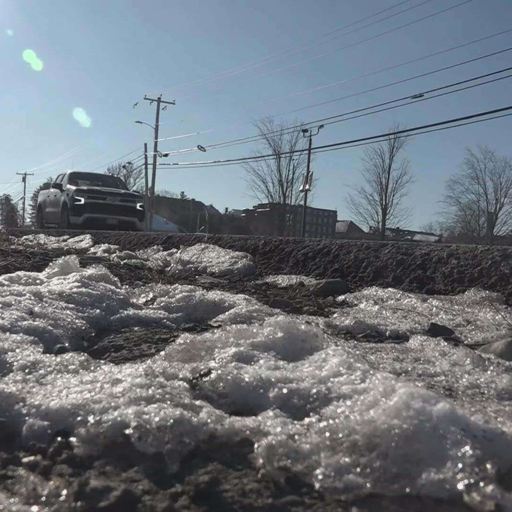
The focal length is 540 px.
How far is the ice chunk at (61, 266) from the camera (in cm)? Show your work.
Edge pixels: (41, 273), (79, 262)
Physical size ~ 27.3 cm
Apparent size = sqrt((79 - 41)**2 + (273 - 262)**2) = 40 px
Distance = focal length * physical size / apparent size = 540 * 27.3 / 40 = 368.6 cm
